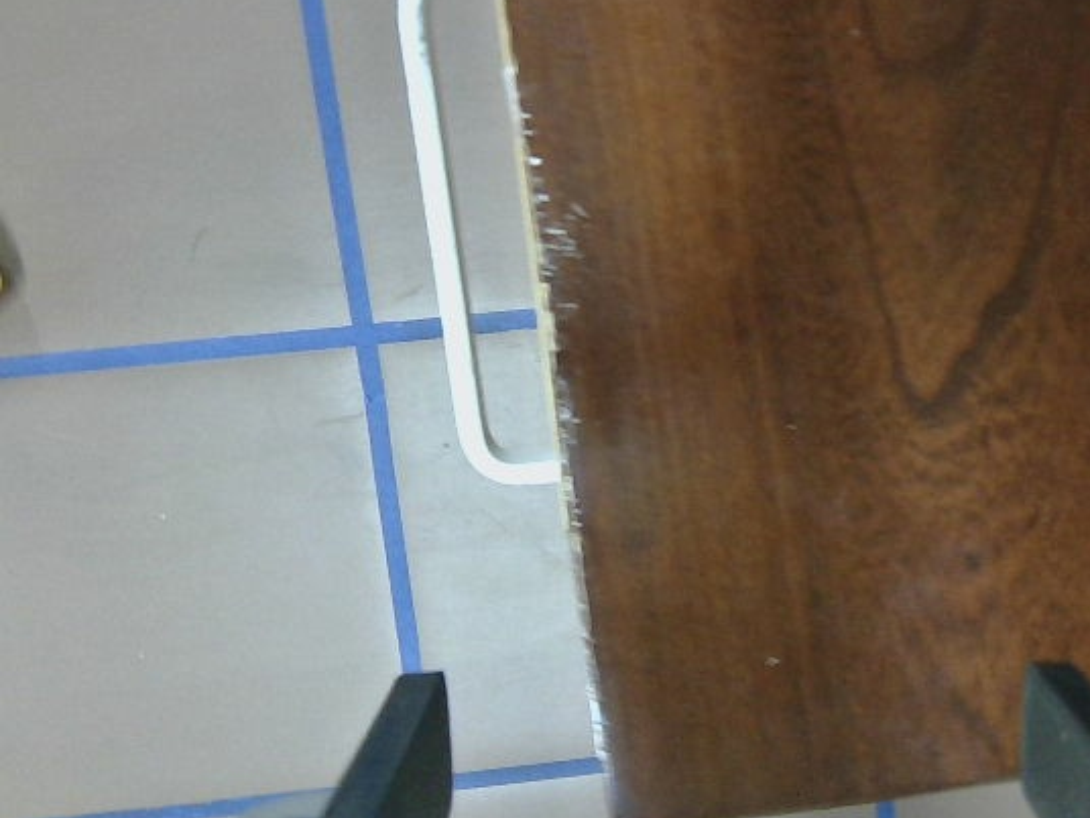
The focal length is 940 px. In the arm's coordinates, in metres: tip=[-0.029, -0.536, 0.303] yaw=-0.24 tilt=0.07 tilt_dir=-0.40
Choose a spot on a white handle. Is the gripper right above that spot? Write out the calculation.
White handle: at (440, 222)
Where the gripper would land: (678, 517)
Gap right in the image: about -0.092 m
Gap up in the image: about 0.083 m
Image right, in the arm's axes = (cos(yaw), sin(yaw)) = (cos(-0.24), sin(-0.24)) = (0.971, -0.238)
Image up, in the arm's axes = (-sin(yaw), cos(yaw)) = (0.238, 0.971)
Move = gap right * image right + gap up * image up = -0.092 * (0.971, -0.238) + 0.083 * (0.238, 0.971) = (-0.070, 0.102) m
New position = tip + move = (-0.029, -0.536) + (-0.070, 0.102) = (-0.099, -0.434) m
Distance to move = sqrt((-0.070)^2 + 0.102^2) = 0.124 m
Lined up (within 0.02 m)? 0.124 >= 0.02, so no
